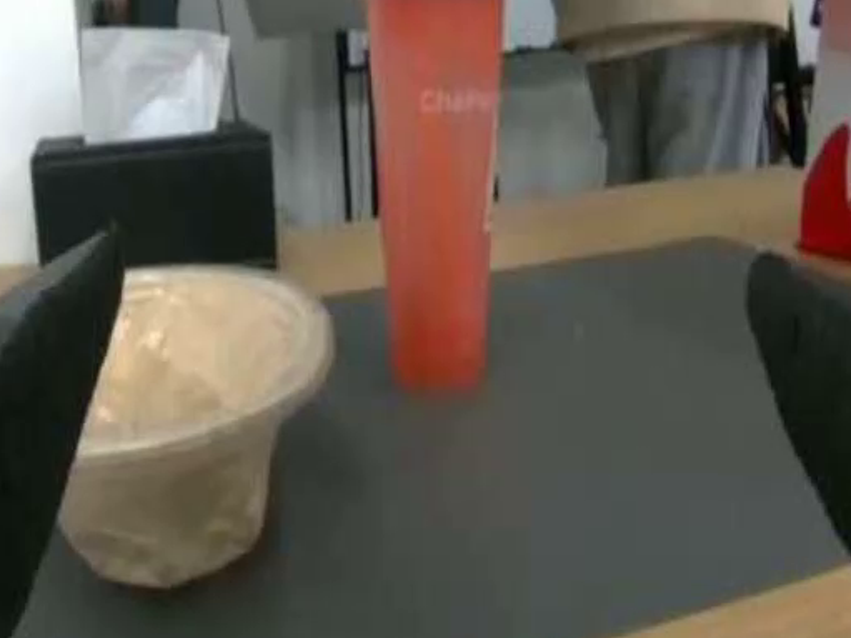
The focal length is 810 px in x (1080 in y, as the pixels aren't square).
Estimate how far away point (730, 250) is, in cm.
69.3
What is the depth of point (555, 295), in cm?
61.1
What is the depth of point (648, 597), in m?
0.305
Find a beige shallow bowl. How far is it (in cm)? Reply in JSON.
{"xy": [218, 348], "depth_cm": 40.8}
